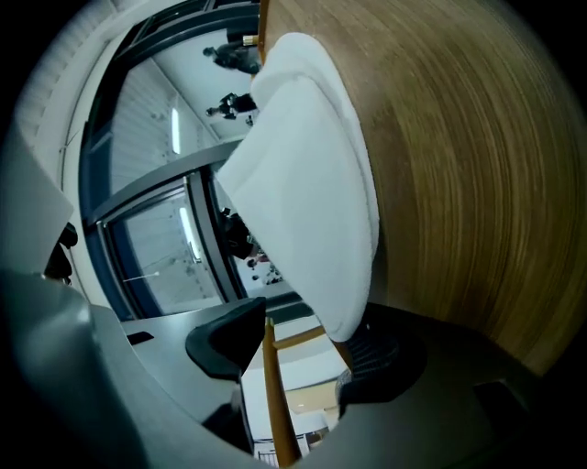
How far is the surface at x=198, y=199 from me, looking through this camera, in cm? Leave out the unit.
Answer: 55.6
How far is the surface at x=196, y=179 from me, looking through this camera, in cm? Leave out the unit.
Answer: 53.9
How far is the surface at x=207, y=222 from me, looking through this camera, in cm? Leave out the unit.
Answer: 58.3
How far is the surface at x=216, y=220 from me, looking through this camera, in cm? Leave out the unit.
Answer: 65.0
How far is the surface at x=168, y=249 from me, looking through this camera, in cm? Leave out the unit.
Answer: 68.2
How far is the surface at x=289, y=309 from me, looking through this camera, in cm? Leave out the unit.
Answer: 78.3
